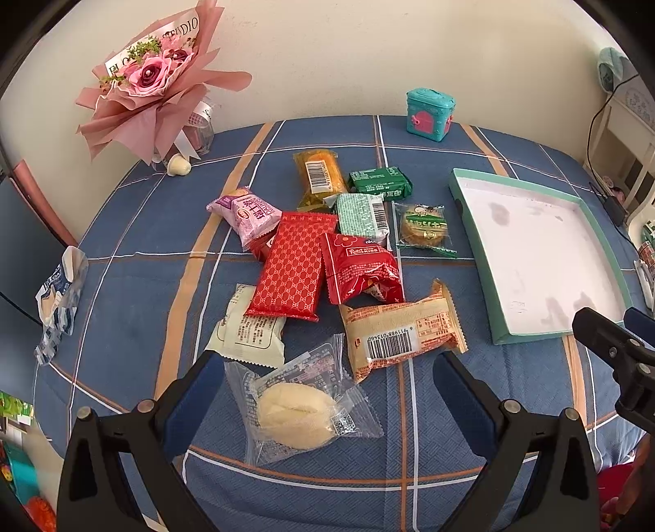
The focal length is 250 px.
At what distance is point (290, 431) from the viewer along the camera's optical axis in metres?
0.141

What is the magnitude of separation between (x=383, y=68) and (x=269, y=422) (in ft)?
2.020

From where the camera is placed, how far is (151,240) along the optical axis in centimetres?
31.1

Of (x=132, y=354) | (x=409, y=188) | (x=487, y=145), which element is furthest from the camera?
(x=487, y=145)

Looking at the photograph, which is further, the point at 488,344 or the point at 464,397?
the point at 488,344

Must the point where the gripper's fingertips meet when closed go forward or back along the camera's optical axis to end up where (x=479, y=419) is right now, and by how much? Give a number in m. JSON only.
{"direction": "back", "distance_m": 0.068}

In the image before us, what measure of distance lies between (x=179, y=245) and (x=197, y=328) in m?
0.133

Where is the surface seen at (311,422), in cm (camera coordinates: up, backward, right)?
(-8.9, -14.2, -0.9)

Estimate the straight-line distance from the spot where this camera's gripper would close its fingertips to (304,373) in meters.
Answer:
0.045

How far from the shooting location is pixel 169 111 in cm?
28.4

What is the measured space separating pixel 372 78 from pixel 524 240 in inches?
17.44

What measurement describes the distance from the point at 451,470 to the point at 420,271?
0.627ft

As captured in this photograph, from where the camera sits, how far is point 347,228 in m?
0.247

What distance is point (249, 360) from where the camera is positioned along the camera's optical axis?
18.5cm

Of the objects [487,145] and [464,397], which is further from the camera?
[487,145]

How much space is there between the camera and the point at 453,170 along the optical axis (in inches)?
10.97

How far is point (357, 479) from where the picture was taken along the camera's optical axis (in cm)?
15.0

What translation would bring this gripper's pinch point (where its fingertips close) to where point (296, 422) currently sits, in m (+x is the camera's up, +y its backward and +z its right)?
(-0.054, -0.010, -0.019)

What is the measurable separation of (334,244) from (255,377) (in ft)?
0.420

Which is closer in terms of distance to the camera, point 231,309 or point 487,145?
point 231,309

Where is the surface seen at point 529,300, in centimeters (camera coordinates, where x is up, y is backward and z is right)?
(-2.1, -20.8, 22.1)

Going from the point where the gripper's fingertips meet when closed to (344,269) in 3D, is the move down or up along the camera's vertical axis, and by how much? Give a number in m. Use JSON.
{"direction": "up", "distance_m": 0.044}

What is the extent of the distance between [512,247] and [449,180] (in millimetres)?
126

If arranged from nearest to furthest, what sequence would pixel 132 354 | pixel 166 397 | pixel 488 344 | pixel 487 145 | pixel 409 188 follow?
pixel 166 397 → pixel 488 344 → pixel 132 354 → pixel 409 188 → pixel 487 145

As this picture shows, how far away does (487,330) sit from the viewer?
20.1cm

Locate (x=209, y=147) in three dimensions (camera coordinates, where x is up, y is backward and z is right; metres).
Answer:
(0.291, -0.448, -0.253)

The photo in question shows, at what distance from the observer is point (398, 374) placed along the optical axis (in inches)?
7.61
